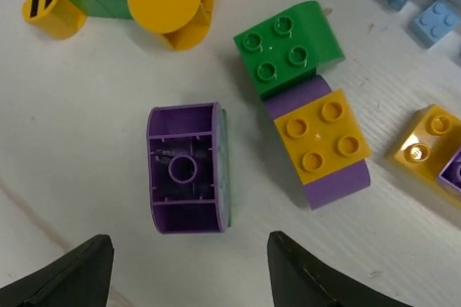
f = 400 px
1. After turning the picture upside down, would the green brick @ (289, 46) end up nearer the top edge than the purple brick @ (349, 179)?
No.
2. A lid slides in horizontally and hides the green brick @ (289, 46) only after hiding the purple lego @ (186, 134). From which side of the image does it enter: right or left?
Left.
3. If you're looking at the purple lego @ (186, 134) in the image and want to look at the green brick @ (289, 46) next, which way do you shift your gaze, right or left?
Right.
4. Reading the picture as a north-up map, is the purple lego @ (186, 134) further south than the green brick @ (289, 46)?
Yes.
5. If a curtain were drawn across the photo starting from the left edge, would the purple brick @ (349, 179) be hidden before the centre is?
No.
